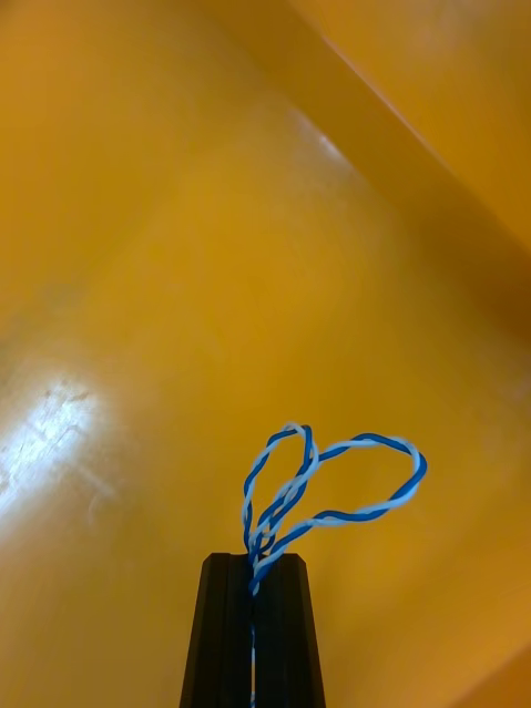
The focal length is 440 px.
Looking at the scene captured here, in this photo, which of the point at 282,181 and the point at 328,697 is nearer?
the point at 282,181

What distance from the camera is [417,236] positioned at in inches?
5.22

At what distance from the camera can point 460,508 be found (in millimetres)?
146

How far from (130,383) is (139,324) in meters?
0.020

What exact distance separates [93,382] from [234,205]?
2.85 inches

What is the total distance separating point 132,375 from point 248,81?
95 millimetres

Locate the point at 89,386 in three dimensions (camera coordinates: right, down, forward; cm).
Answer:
(-5.8, 1.1, 14.2)

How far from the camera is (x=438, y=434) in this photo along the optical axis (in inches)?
5.60

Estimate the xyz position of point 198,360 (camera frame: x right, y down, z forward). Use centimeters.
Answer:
(-2.1, 0.2, 14.0)

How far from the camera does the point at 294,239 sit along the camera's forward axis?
0.133m

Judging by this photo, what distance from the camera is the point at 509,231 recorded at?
13.1 cm

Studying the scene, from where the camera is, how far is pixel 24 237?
0.442ft

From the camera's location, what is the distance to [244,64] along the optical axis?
0.126 meters

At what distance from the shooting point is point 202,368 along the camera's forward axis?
0.140 meters

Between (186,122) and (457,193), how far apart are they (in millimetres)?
83

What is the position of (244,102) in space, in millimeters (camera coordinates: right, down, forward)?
(-6, -74, 127)

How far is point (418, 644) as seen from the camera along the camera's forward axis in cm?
15.5

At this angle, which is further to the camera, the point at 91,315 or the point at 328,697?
the point at 328,697

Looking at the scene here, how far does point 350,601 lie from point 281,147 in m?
0.152

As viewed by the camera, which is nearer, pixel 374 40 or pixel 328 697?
pixel 374 40
